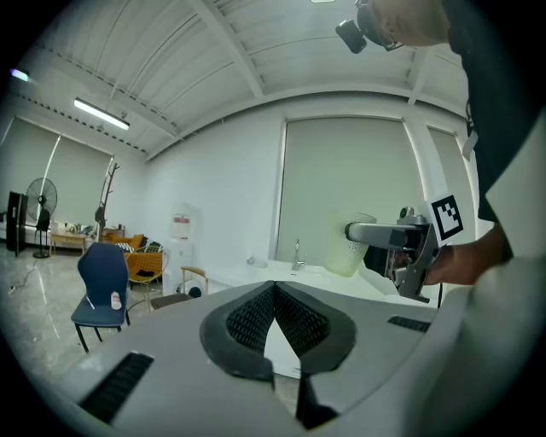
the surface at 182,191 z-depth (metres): 1.77
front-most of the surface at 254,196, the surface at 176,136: surface at 254,196
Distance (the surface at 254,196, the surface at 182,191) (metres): 1.35
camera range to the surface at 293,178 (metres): 1.36
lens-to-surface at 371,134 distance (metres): 1.14
